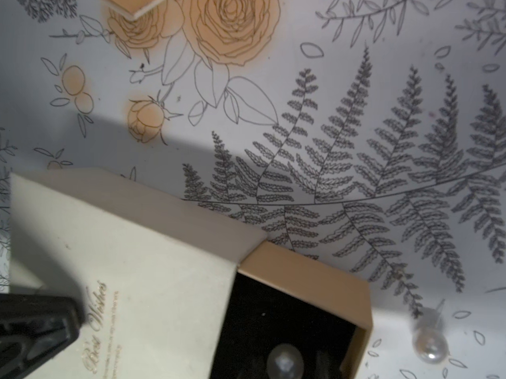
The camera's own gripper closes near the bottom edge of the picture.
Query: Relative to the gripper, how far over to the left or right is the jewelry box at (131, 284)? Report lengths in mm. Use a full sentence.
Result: The off-center distance of the jewelry box at (131, 284) from the gripper centerline is 56 mm to the left.
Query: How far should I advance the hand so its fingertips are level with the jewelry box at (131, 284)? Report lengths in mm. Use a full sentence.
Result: Looking down the gripper's axis, the fingertips are behind the jewelry box at (131, 284) by 12 mm.
